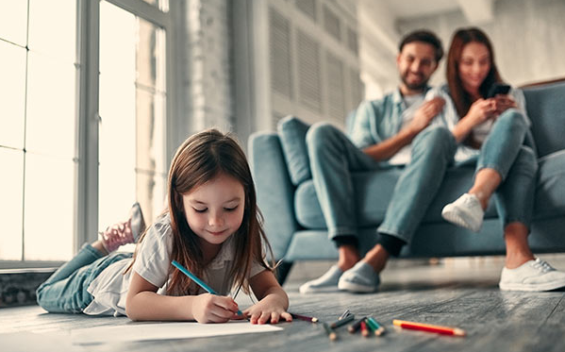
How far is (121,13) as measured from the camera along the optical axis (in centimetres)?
270

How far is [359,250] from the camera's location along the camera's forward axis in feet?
6.73

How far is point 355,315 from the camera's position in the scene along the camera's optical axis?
118 centimetres

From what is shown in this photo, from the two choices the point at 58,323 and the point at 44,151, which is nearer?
the point at 58,323

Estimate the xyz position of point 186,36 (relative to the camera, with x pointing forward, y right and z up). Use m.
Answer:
(3.09, -0.52, 0.76)

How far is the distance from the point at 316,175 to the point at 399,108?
65 cm

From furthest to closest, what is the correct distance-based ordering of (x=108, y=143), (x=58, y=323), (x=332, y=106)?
(x=332, y=106), (x=108, y=143), (x=58, y=323)

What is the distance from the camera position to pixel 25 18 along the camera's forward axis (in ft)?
7.28

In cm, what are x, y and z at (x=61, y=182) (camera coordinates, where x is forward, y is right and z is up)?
(230, -89, -3)

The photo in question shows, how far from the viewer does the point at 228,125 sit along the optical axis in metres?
3.20

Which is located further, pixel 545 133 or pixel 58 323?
pixel 545 133

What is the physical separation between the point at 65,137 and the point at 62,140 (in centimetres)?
2

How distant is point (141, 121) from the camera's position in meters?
2.80

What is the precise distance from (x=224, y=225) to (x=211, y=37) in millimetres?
2236

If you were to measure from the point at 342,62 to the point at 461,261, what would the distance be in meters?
2.57

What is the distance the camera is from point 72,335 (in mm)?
1019

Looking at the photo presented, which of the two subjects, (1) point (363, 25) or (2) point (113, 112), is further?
(1) point (363, 25)

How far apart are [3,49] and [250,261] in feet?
4.74

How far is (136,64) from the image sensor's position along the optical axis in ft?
9.20

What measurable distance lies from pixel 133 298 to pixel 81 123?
1.40 meters

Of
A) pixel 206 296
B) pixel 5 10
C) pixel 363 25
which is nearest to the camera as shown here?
pixel 206 296

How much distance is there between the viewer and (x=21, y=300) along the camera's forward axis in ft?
6.26

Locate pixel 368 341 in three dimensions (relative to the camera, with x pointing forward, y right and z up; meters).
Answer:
(0.83, 0.13, -0.24)
